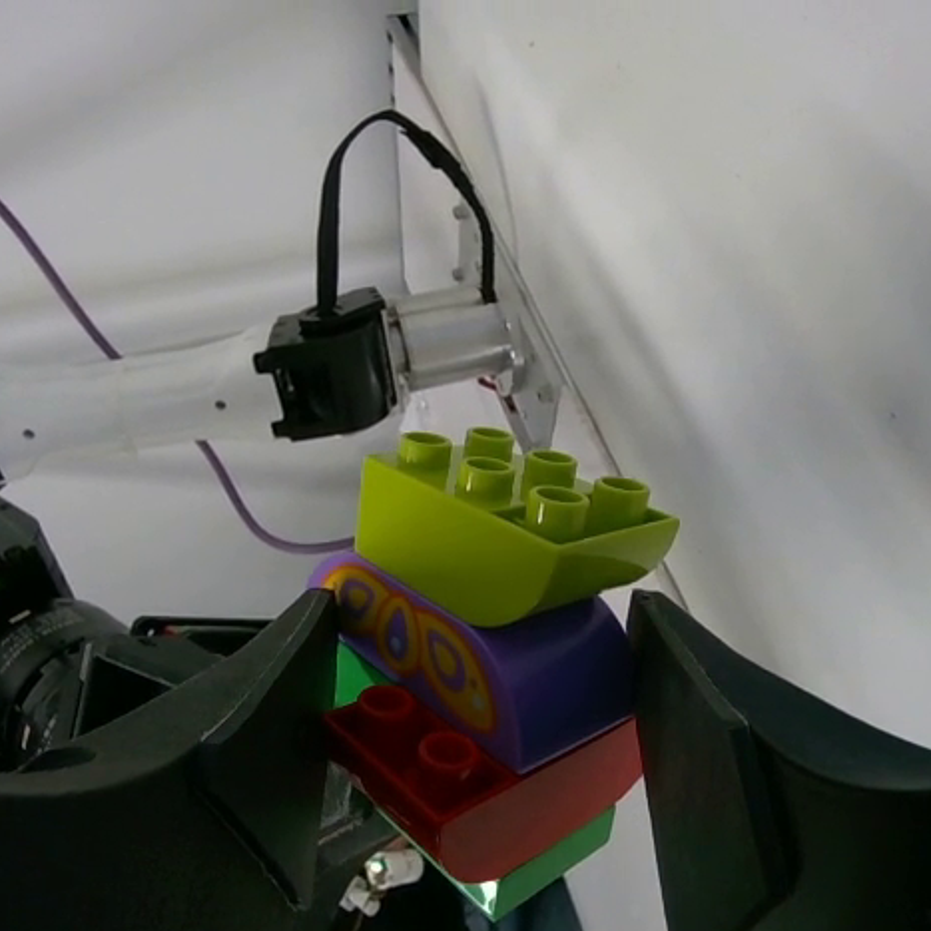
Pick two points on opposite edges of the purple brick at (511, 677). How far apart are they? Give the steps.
Real size ≈ 5.0 cm
Edge pixels: (352, 650), (632, 699)
Size in pixels = √((632 - 352)² + (699 - 650)²) = 284 px
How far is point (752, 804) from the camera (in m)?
0.07
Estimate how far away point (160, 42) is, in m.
0.68
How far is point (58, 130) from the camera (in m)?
0.72
